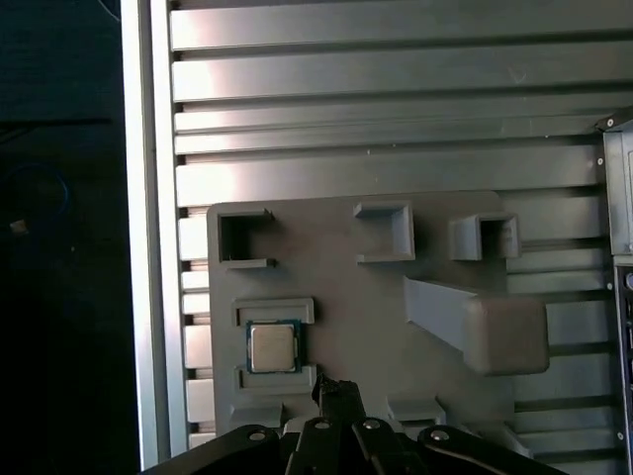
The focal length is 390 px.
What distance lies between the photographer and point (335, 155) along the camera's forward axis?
0.29 meters

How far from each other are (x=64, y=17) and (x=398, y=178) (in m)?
1.36

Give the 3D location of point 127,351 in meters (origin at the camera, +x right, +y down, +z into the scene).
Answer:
(-0.556, 0.320, 1.137)

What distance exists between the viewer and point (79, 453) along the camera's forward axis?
1.13m

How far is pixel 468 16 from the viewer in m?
0.30

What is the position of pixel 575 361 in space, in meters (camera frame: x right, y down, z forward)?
(0.195, 0.090, 0.291)

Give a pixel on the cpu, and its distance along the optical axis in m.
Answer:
(272, 347), 0.269 m

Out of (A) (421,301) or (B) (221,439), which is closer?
(B) (221,439)

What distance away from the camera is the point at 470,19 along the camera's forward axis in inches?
11.77

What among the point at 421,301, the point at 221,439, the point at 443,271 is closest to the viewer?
the point at 221,439

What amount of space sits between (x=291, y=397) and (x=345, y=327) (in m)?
0.06

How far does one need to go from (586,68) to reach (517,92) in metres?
0.06

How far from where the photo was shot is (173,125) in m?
0.30

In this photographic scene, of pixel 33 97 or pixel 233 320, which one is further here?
pixel 33 97

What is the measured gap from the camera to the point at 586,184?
296 mm

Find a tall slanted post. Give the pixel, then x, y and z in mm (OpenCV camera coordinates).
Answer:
(484, 332), at (63, 34, 147)

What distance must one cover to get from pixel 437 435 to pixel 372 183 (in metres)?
0.21

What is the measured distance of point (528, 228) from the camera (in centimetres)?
29.5

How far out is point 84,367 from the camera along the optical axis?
1.14 metres
